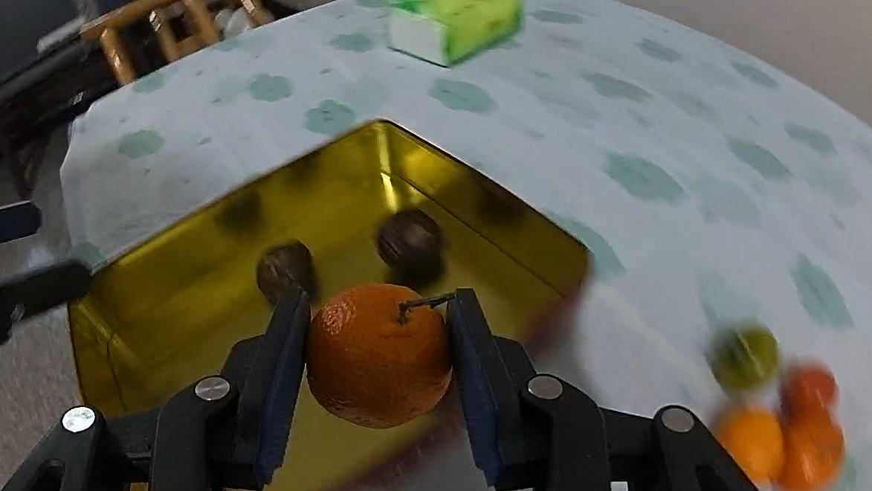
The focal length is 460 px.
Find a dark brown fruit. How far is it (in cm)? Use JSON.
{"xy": [288, 268], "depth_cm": 25.2}
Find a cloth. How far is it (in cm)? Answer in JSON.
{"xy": [721, 193], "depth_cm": 27.1}
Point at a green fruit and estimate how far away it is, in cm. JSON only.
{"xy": [745, 358], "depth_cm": 15.5}
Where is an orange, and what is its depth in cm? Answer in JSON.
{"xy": [378, 365], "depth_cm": 10.1}
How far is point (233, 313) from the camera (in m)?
0.256
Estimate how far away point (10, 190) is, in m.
1.562
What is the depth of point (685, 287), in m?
0.222
